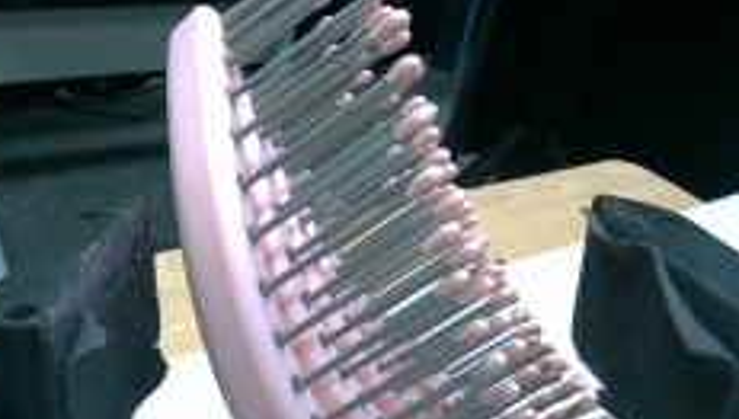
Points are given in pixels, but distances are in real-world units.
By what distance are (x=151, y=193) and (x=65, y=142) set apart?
324mm

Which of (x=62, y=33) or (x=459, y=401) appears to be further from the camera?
(x=62, y=33)

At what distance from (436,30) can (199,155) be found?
255.0 cm

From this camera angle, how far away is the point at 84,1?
5.215 feet

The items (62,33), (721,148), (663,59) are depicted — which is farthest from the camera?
(62,33)

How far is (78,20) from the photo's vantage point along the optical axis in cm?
149.2

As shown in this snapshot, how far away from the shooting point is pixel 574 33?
4.462 ft

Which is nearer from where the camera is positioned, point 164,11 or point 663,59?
point 663,59

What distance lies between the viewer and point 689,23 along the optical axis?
1.208m

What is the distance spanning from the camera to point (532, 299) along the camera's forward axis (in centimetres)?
37.3

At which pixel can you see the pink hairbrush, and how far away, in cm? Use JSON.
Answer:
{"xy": [382, 305], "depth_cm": 8.8}

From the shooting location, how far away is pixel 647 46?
129.5cm

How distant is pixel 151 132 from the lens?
6.216 feet

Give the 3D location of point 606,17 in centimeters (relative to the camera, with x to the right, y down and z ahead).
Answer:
(44.1, -35.7, 137.2)

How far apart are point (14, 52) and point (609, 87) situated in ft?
3.958

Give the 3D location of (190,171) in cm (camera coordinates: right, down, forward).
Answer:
(-2.1, -0.4, 8.2)

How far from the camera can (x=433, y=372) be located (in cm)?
9.0

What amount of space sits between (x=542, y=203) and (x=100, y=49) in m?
1.316
